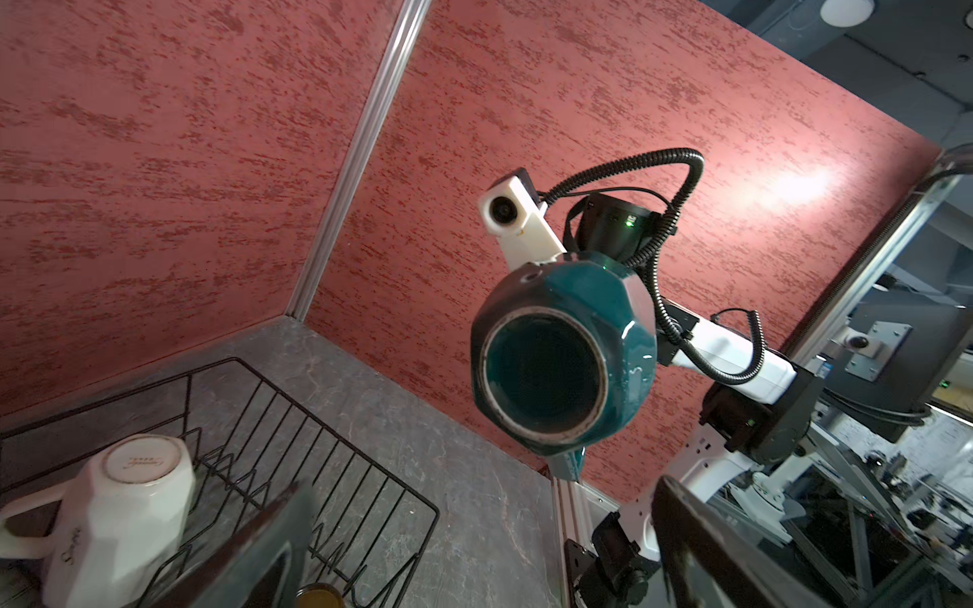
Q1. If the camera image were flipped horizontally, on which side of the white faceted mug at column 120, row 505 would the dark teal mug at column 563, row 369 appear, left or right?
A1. left

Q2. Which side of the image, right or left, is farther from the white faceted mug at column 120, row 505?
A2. right

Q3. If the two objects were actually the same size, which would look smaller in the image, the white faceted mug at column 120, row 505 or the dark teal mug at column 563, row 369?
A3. the white faceted mug

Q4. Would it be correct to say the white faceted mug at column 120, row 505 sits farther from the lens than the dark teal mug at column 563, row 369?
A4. yes

